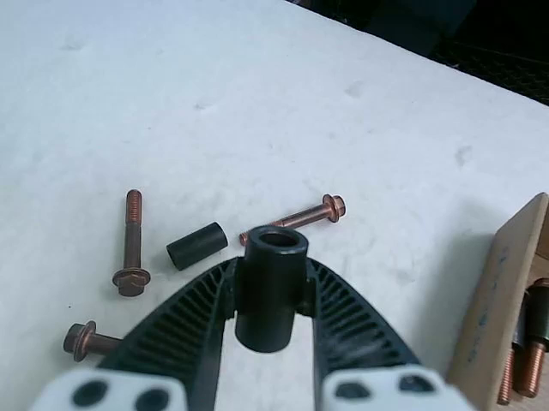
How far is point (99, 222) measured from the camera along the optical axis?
0.267 metres

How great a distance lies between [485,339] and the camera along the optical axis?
209mm

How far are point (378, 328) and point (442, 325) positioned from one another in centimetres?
17.6

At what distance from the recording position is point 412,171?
0.336 m

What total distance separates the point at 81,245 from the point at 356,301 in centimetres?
21.1

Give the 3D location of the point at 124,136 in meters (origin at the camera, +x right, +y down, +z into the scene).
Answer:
(-0.129, -0.057, 0.318)

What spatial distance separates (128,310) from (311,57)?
32.3cm

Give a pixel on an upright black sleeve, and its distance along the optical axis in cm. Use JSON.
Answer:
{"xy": [274, 288], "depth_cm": 12.5}

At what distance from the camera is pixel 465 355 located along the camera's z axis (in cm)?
21.9

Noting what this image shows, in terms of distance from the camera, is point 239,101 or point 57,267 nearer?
point 57,267

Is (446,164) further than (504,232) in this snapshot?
Yes

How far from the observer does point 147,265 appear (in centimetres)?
25.1

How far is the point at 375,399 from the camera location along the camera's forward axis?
72 millimetres

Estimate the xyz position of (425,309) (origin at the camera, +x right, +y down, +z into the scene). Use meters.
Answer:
(0.094, 0.068, 0.253)

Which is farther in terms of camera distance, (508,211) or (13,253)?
(508,211)

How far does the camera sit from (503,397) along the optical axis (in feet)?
0.718

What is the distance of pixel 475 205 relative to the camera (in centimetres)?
32.3

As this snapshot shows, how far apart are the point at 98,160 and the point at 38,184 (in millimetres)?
44
